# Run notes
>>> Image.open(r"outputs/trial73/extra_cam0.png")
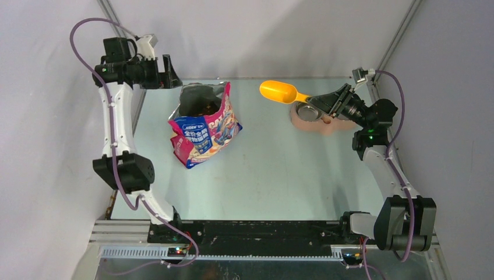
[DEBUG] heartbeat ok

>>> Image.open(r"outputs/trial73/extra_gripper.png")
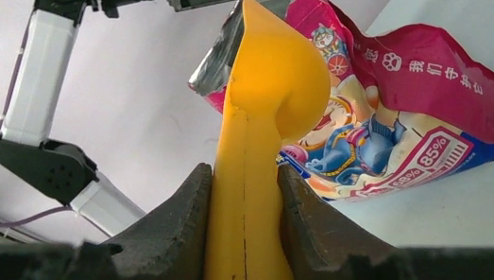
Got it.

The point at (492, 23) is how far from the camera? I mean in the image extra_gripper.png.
59.5 cm
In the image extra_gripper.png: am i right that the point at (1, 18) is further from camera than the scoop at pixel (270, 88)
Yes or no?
yes
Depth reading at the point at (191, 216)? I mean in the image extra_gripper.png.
9.5 cm
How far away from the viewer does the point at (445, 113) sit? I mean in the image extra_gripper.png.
44.5 cm
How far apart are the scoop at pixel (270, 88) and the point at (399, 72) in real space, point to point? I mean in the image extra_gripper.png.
34.1 cm
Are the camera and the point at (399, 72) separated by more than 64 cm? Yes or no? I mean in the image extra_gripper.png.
no
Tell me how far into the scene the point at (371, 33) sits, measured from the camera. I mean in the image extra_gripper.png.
86.7 cm
